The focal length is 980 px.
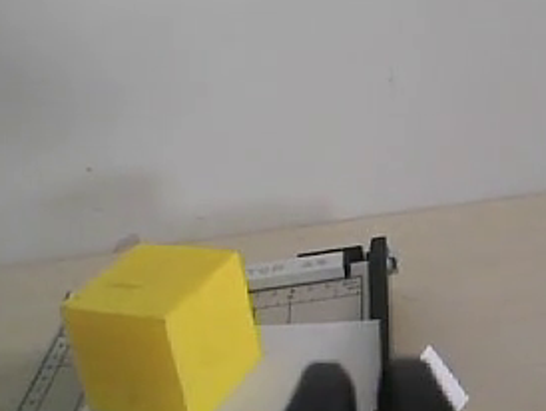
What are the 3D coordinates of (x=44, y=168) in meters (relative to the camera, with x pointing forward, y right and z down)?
(0.716, -0.160, -0.027)

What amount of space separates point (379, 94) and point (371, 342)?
223mm

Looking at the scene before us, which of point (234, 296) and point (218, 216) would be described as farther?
point (218, 216)

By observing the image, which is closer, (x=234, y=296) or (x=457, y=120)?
(x=234, y=296)

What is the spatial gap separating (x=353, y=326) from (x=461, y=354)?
0.07m

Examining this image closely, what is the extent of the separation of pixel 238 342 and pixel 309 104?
23.7 cm

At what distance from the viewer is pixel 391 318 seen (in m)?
0.58

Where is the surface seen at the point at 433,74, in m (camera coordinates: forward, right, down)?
(0.652, 0.108, -0.088)

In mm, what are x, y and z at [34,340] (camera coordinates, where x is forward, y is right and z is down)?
(648, -150, 85)

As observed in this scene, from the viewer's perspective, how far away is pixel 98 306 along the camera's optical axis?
1.488ft

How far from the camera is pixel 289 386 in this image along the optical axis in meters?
0.47

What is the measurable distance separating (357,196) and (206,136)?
0.379 ft

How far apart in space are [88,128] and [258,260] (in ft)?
0.49

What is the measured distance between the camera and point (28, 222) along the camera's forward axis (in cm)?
73.8

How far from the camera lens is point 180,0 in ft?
2.11

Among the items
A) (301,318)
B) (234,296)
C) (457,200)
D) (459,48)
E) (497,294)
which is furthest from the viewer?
(457,200)

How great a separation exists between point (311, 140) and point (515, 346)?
22.3cm

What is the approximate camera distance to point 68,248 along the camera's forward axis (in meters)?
0.75

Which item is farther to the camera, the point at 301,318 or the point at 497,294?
the point at 497,294

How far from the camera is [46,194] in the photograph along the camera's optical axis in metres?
0.73

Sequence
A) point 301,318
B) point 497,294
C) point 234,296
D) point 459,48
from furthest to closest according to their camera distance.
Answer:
point 459,48
point 497,294
point 301,318
point 234,296

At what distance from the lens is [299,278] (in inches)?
22.09

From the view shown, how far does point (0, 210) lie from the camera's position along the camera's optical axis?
28.94 inches
